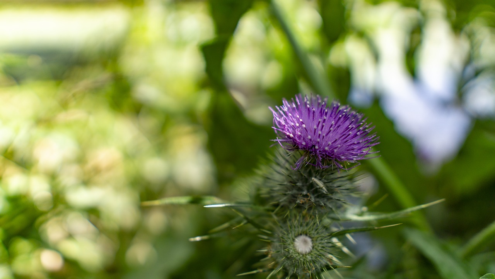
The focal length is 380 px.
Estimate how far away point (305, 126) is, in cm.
10.9
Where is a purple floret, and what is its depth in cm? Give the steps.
Position in the image: (323, 132)
Opposite edges: (273, 117), (376, 144)
Size in the image = √((376 - 273)² + (144 - 117)²) = 106 px
Real size ≈ 3.1 cm
Depth = focal length · real size / size in the image = 380 · 3.1 / 106 = 11.1 cm
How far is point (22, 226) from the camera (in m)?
0.154
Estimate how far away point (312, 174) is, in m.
0.119
